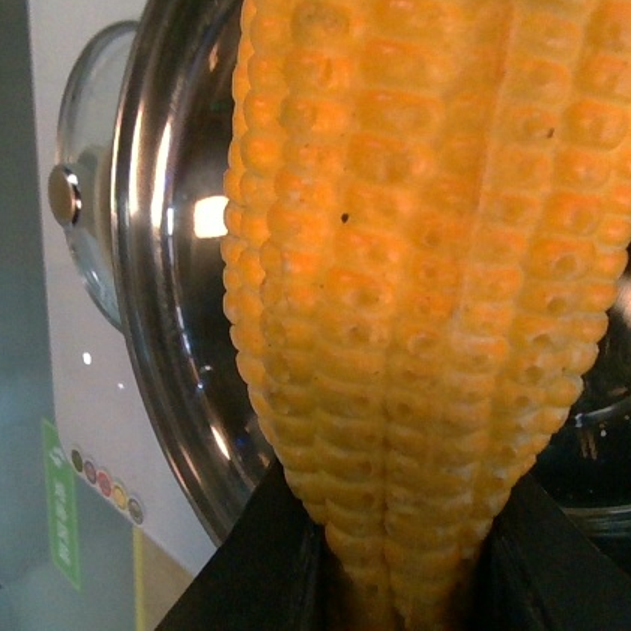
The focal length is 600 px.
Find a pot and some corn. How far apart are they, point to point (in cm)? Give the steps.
Pot: at (168, 288), depth ~ 20.2 cm
Corn: at (441, 257), depth ~ 6.0 cm
Difference in the image plane ~ 6.8 cm
Depth difference = 20.2 - 6.0 = 14.2 cm
Distance = sqrt(difference in the image plane**2 + depth difference**2) = sqrt(6.8**2 + 14.2**2) = 15.7 cm
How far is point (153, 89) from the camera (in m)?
0.184
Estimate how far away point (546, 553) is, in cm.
6.3
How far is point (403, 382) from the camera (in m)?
0.062
